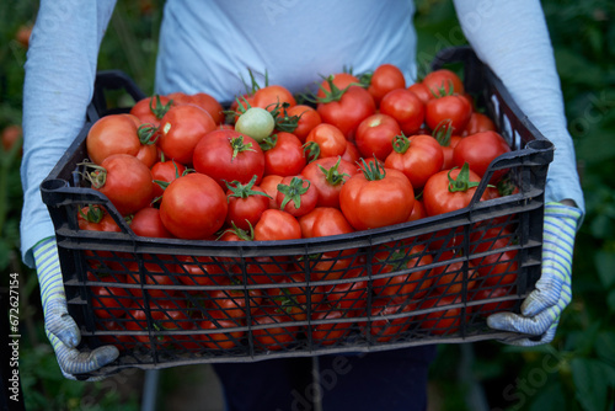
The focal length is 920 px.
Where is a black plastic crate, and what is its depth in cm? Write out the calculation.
Position in the image: (304, 273)
Endpoints: (68, 295), (540, 240)
Apparent span = sqrt((540 - 68)**2 + (295 - 240)**2) = 475 px
Actual span ~ 50.1 cm
Depth = focal length * actual span / apparent span = 920 * 50.1 / 475 = 97.0 cm
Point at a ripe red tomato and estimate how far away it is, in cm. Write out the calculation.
Position in the image: (376, 198)
Endpoints: (340, 204), (413, 191)
Apparent span = sqrt((413 - 340)**2 + (204 - 191)**2) = 74 px
Actual span ~ 7.9 cm
Depth = focal length * actual span / apparent span = 920 * 7.9 / 74 = 98.2 cm
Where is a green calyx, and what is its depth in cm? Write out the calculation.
Position in the image: (244, 190)
Endpoints: (226, 187), (269, 196)
Apparent span = sqrt((269 - 226)**2 + (196 - 187)**2) = 44 px
Actual span ~ 4.7 cm
Depth = focal length * actual span / apparent span = 920 * 4.7 / 44 = 98.3 cm
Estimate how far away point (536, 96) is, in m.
1.092
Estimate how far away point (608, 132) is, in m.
1.427
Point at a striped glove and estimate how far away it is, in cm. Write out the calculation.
Position in the image: (63, 319)
Endpoints: (37, 244), (90, 380)
Apparent span = sqrt((90 - 37)**2 + (380 - 244)**2) = 146 px
Actual span ~ 15.4 cm
Depth = focal length * actual span / apparent span = 920 * 15.4 / 146 = 97.0 cm
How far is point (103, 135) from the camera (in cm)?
104.3
